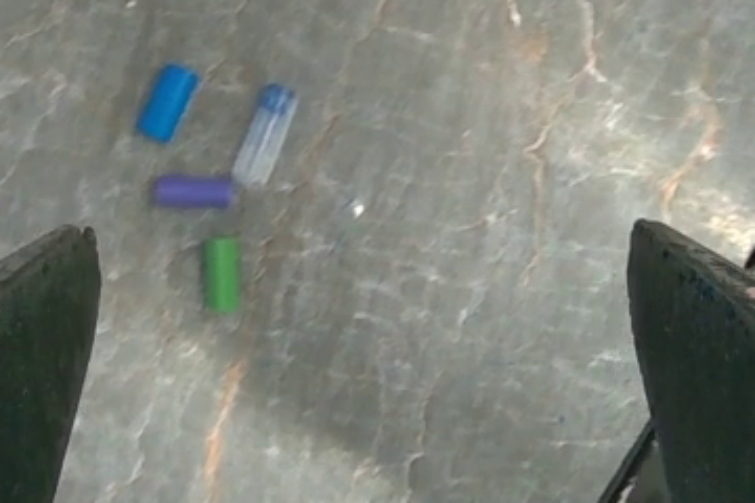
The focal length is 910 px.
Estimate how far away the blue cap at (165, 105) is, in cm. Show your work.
True size ≈ 3.2 cm
Edge pixels: (151, 138), (182, 67)
Apparent size = √((182 - 151)² + (138 - 67)²) = 77 px
Depth = focal length · true size / apparent size = 910 · 3.2 / 77 = 37.8 cm
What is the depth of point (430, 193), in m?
0.398
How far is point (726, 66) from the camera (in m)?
0.417
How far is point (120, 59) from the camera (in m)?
0.387
